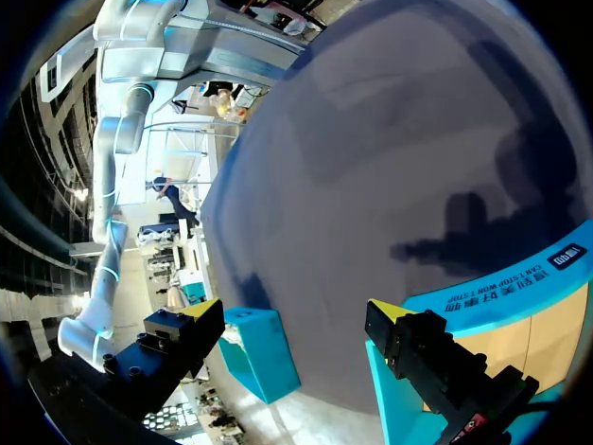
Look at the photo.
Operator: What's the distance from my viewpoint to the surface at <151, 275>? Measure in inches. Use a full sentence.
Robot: The distance between the lens and the surface at <151, 275> is 215.5 in.
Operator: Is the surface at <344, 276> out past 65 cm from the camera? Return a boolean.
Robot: false
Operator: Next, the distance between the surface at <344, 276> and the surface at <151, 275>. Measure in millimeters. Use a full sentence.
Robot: The surface at <344, 276> and the surface at <151, 275> are 7441 mm apart.
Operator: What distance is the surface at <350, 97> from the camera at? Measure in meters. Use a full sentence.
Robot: The surface at <350, 97> lies at roughly 0.335 m from the camera.
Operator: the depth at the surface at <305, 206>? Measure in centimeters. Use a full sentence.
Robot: Seen from the camera, the surface at <305, 206> lies at a depth of 45.5 cm.
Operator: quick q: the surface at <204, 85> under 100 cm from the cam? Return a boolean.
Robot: false
